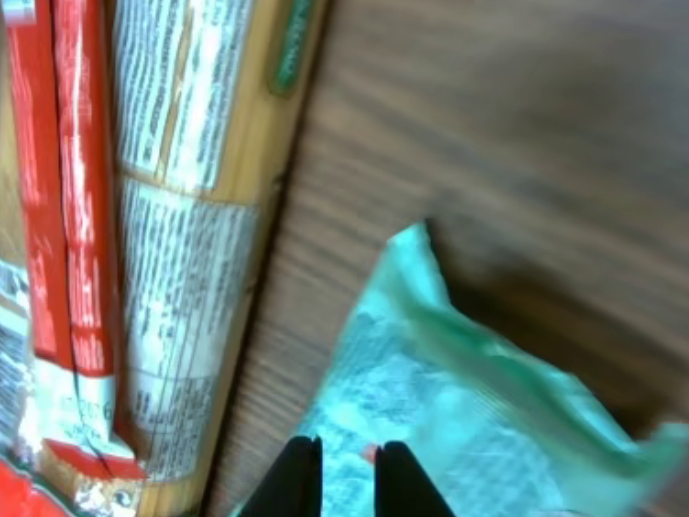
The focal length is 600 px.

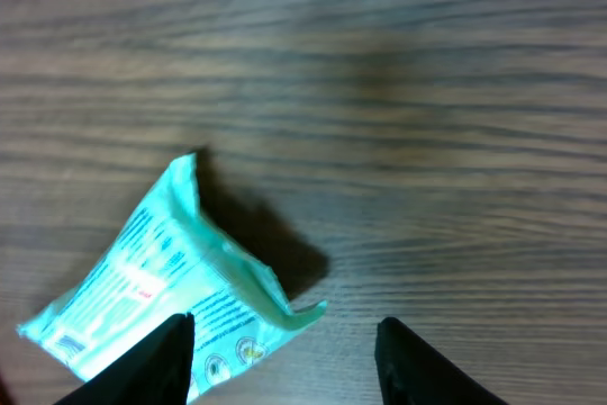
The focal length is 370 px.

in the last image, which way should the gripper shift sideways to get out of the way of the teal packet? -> right
